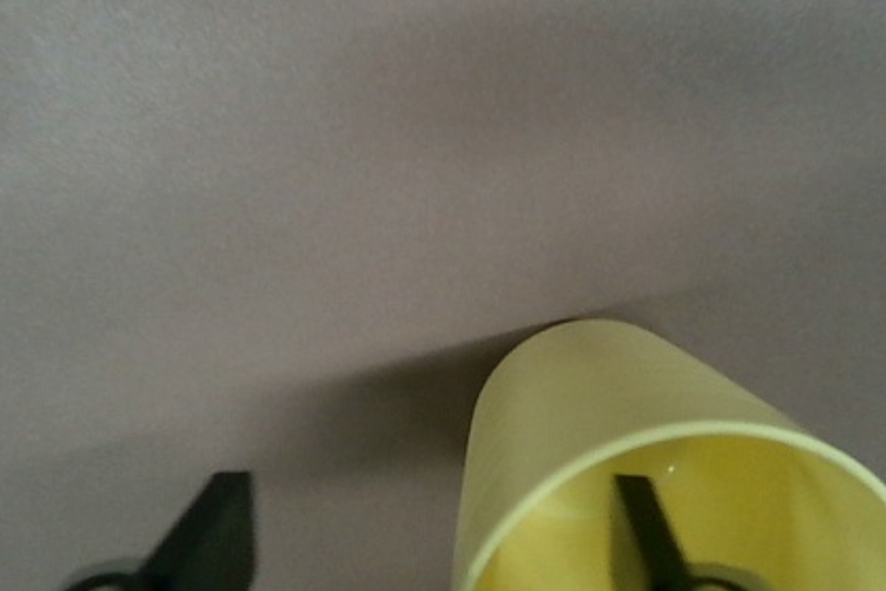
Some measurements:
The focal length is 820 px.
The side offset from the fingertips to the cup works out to 0.03 m to the right.
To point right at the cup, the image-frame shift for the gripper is up.
